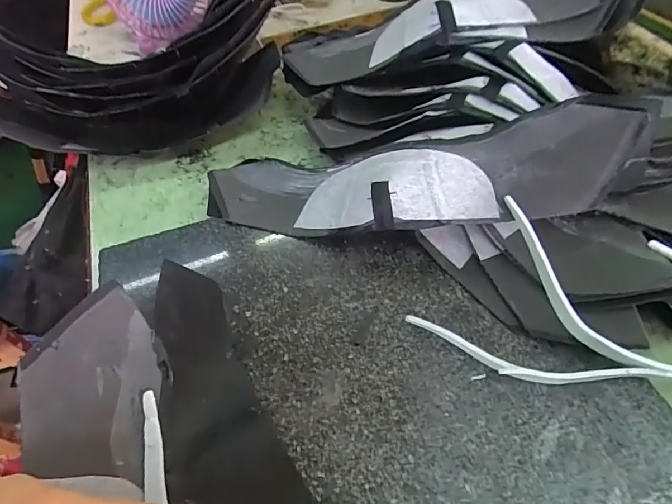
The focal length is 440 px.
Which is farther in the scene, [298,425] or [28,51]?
[28,51]

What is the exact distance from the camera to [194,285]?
0.291 metres

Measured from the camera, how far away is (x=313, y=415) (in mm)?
281

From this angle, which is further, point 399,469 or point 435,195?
point 435,195

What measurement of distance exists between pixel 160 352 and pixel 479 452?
0.193 m

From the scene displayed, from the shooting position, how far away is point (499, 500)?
0.253 meters

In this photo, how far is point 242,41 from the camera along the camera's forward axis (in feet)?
1.493

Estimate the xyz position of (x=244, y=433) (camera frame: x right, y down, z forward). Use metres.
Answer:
(-0.054, 0.105, 0.258)

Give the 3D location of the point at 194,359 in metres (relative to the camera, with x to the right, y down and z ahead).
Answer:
(-0.091, 0.068, 0.280)

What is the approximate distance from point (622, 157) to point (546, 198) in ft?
0.169

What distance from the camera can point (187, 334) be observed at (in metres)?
0.281

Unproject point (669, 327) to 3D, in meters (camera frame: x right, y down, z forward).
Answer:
(0.245, 0.055, 0.342)

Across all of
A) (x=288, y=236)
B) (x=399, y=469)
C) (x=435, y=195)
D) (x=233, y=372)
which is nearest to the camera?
(x=399, y=469)

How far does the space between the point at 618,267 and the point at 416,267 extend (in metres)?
0.131

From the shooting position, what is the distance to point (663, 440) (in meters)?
0.269

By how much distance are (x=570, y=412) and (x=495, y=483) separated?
0.065 metres

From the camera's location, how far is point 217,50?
0.456 metres

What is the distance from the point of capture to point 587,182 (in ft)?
1.010

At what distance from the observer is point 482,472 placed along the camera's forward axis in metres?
0.261

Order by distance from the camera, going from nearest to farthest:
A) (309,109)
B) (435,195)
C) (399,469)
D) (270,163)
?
1. (399,469)
2. (435,195)
3. (270,163)
4. (309,109)

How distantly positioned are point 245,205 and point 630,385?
30.5 cm

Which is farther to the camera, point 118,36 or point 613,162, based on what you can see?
point 118,36

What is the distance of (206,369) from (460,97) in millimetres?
292
